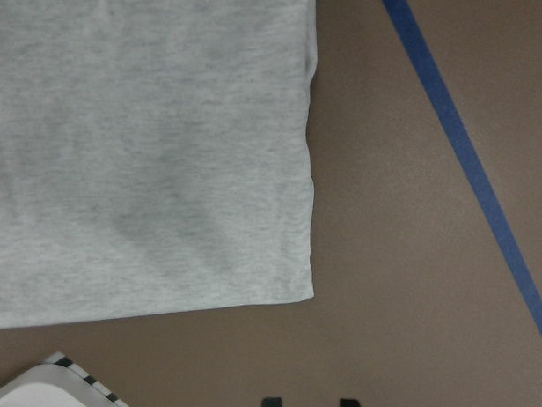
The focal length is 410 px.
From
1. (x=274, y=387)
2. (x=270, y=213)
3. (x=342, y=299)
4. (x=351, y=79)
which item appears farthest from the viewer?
(x=274, y=387)

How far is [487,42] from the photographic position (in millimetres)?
198

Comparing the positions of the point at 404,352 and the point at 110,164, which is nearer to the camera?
the point at 110,164

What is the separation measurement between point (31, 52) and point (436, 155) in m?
0.203

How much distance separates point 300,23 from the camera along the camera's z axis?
18.7 cm

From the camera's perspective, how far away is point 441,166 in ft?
0.724

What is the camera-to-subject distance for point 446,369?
10.72 inches

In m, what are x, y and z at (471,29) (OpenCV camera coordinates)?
(0.097, -0.084, 0.195)

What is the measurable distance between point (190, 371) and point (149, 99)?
17.0cm

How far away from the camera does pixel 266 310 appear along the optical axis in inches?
9.75

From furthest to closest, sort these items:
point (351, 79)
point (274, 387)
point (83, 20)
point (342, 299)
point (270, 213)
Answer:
1. point (274, 387)
2. point (342, 299)
3. point (270, 213)
4. point (351, 79)
5. point (83, 20)

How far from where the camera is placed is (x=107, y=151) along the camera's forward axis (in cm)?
19.9

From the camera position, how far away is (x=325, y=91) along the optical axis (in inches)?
7.91

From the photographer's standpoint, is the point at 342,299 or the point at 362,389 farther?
the point at 362,389

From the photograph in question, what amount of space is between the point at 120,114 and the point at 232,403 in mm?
199

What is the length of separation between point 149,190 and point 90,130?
3.9 centimetres

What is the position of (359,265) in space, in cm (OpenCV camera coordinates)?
(5.2, 3.7, 24.1)

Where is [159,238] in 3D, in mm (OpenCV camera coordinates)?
(-60, 19, 220)

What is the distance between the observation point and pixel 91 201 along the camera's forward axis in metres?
0.209

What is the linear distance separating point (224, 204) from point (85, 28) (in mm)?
103

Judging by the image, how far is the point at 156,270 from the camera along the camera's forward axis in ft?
0.744

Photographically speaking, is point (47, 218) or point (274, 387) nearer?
point (47, 218)

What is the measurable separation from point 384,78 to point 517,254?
137mm
